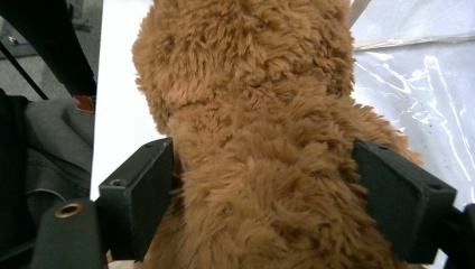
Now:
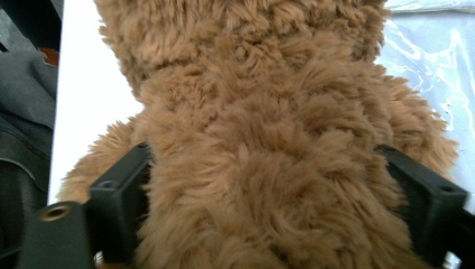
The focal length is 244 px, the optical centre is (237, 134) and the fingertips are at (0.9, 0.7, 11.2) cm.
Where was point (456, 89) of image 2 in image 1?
[433, 110]
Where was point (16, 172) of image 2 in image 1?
[54, 200]
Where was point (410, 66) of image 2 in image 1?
[394, 93]
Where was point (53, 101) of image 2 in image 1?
[83, 141]
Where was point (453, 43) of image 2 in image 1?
[431, 70]
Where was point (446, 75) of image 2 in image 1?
[426, 99]
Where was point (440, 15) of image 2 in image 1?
[419, 47]
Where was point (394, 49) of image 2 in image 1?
[380, 80]
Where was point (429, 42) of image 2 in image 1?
[410, 70]
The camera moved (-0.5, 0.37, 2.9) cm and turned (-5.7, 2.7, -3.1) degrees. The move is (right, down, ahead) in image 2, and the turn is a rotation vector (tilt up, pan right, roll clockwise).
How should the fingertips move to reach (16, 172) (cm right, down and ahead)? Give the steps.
Same point in image 1: (54, 200)
Lens distortion: small
Without the rotation = (54, 200) rotated by (5.7, -2.7, 3.1) degrees = (37, 166)
Shift in x = 37 − 16 = 21 px
Pixels from centre = 37 − 237 = -200 px
Depth = (focal length × move right − pixels from centre × move ahead) / shift = (244 × (-0.5) − (-200) × 2.9) / 21 = (-122 − (-580)) / 21 = 458 / 21 = 21.8 cm
Right of the camera ≈ -19.9 cm
Down from the camera ≈ 3.4 cm
Offset = (right, down, depth) − fingertips = (-19.9, 3.4, 21.8) − (0.9, 0.7, 11.2) = (-20.8, 2.7, 10.6) cm
Between the fingers? no
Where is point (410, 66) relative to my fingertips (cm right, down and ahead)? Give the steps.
Same point in image 1: (394, 93)
Lens distortion: small
Without the rotation = (394, 93) rotated by (5.7, -2.7, 3.1) degrees = (384, 77)
Shift in x = 384 − 410 = -26 px
Pixels from centre = 384 − 237 = 147 px
Depth = (focal length × move right − pixels from centre × move ahead) / shift = (244 × (-0.5) − 147 × 2.9) / (-26) = (-122 − 426.3) / (-26) = -548.3 / (-26) = 21.1 cm
Right of the camera = (x − centre x) × depth / focal length = (410 − 237) × 21.1 / 244 = 15.0 cm
Down from the camera = (y − centre y) × depth / focal length = (66 − 134) × 21.1 / 244 = -5.9 cm
Offset = (right, down, depth) − fingertips = (15.0, -5.9, 21.1) − (0.9, 0.7, 11.2) = (14.1, -6.6, 9.9) cm
Between the fingers? no
